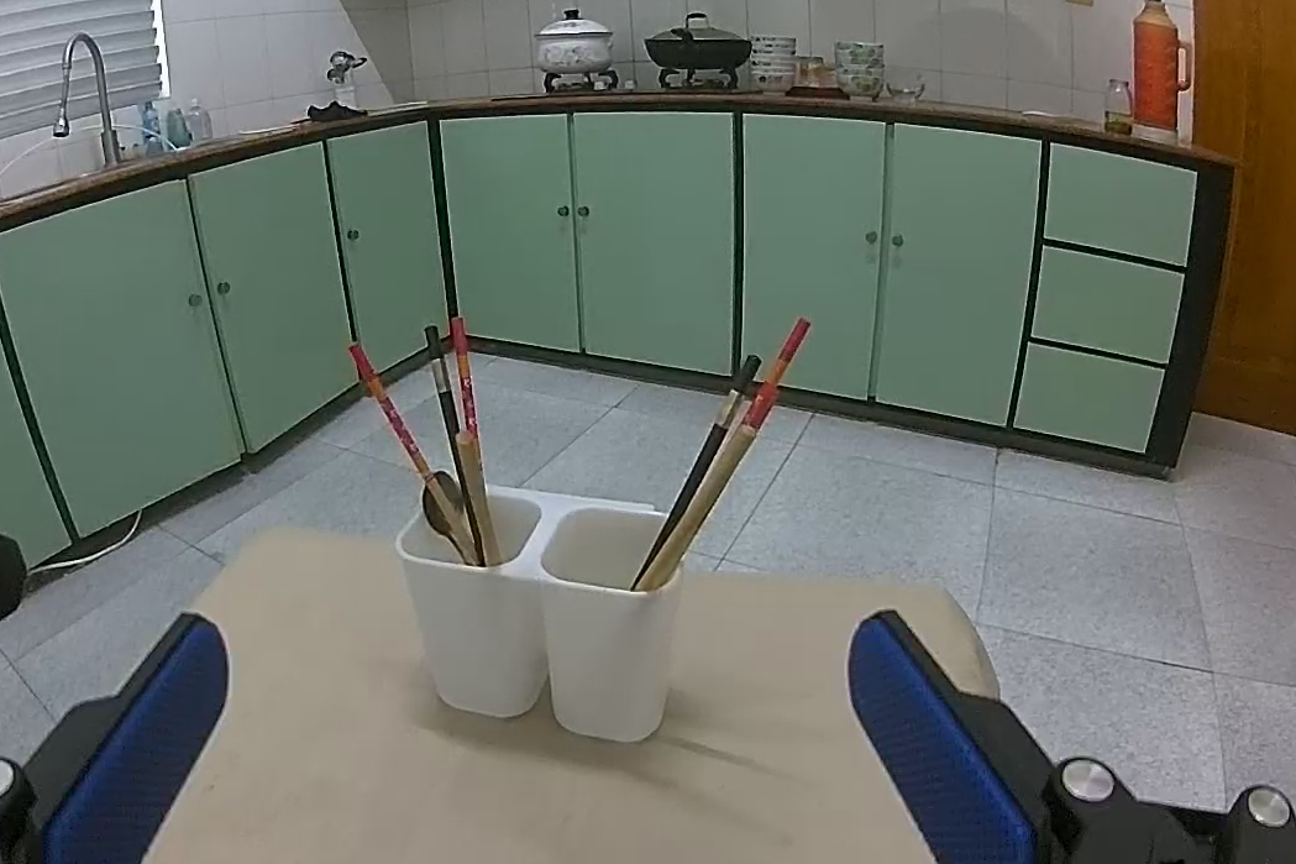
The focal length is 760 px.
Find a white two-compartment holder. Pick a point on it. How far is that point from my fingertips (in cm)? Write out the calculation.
Where the fingertips would meet: pixel (546, 621), depth ≈ 12.9 cm
White two-compartment holder: pixel (552, 616), depth ≈ 37.7 cm
Forward = object depth − fingertip depth = 37.7 − 12.9 = 24.8 cm
Right of the fingertips ≈ 0.5 cm
Down from the fingertips ≈ 6.7 cm
Straight-line distance = √(forward² + right² + down²) = √(24.8² + 0.5² + 6.7²) = 25.7 cm
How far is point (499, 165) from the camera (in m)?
2.072
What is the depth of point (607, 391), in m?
2.061
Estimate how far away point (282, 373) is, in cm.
180.8
